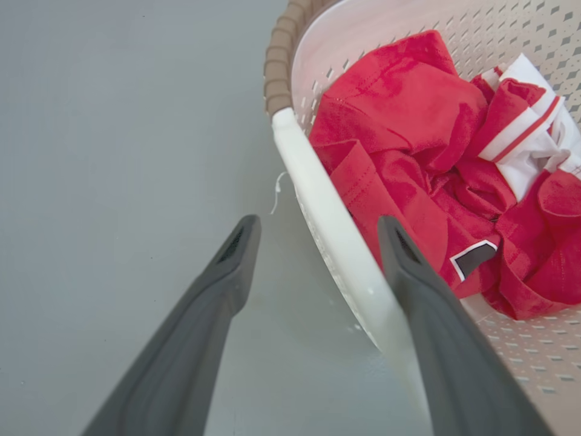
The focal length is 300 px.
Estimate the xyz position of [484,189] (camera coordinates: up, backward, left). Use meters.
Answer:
(0.018, -0.180, -0.124)

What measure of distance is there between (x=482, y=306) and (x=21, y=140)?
0.375 meters

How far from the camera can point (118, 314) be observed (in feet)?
0.719

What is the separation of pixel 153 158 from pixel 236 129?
0.073 meters

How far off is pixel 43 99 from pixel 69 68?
0.036m

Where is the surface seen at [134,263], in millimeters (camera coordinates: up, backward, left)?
(-34, -228, 116)

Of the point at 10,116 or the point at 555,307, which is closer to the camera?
the point at 555,307

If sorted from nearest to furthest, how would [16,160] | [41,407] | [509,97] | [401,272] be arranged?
1. [401,272]
2. [509,97]
3. [41,407]
4. [16,160]

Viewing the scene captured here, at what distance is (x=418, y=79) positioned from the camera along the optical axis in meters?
0.167

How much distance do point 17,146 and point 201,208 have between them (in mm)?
159

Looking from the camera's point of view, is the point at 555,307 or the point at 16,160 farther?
the point at 16,160

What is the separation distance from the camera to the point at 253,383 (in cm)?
21.4

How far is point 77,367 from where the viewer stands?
0.209 meters

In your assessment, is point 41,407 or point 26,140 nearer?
point 41,407

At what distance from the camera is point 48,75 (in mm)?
259

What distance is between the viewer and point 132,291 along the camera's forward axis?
0.223 m

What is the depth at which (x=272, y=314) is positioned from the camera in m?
0.225

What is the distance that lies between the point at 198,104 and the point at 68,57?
12.6cm

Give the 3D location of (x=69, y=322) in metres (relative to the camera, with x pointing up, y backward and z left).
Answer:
(-0.074, -0.216, 0.156)

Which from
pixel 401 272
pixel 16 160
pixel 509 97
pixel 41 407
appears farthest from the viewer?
pixel 16 160

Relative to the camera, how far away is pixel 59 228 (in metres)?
0.230

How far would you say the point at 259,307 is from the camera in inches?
8.87

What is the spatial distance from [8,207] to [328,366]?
27.2 centimetres
